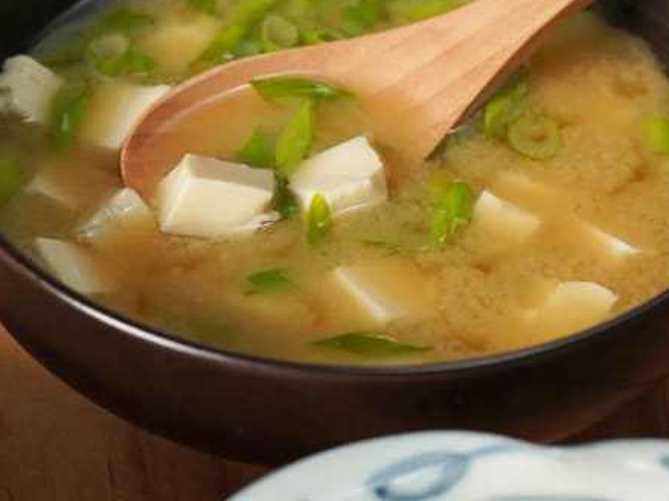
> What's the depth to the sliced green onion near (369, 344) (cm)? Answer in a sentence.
The sliced green onion near (369, 344) sits 34.1 centimetres from the camera.
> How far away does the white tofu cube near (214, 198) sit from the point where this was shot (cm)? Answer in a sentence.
The white tofu cube near (214, 198) has a depth from the camera of 35.8 centimetres.
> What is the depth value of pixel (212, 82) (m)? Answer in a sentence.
In camera coordinates, pixel (212, 82) has a depth of 0.385 metres.
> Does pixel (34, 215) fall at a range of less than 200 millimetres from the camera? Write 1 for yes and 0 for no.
0
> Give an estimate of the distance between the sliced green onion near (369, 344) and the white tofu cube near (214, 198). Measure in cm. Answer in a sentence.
Between the sliced green onion near (369, 344) and the white tofu cube near (214, 198), the distance is 3.4 centimetres.
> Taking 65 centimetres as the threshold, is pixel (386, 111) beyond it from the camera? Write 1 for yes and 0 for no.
0
